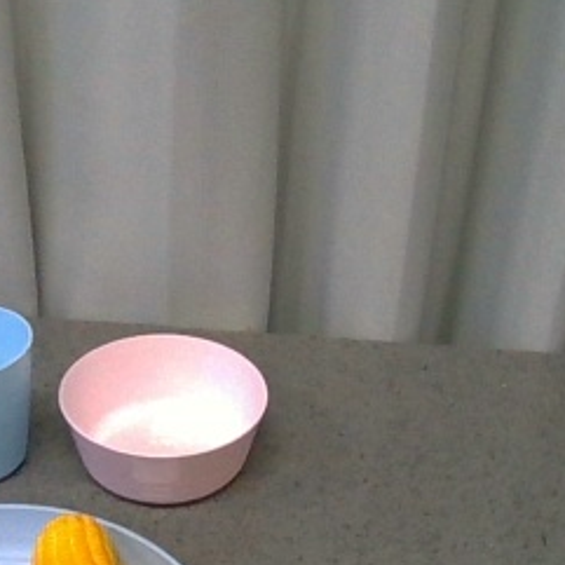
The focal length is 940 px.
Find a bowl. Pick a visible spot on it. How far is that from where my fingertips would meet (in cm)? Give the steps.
Where the fingertips would meet: pixel (231, 533), depth: about 10.0 cm
Bowl: pixel (165, 411), depth: about 58.7 cm
Ahead = object depth - fingertip depth = 58.7 - 10.0 = 48.7 cm
Right of the fingertips: about -0.3 cm
Down from the fingertips: about 3.3 cm
Straight-line distance = sqrt(ahead^2 + right^2 + down^2) = sqrt(48.7^2 + (-0.3)^2 + 3.3^2) = 48.8 cm
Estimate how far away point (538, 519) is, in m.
0.512
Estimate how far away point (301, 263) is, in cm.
68.7
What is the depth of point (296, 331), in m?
0.712
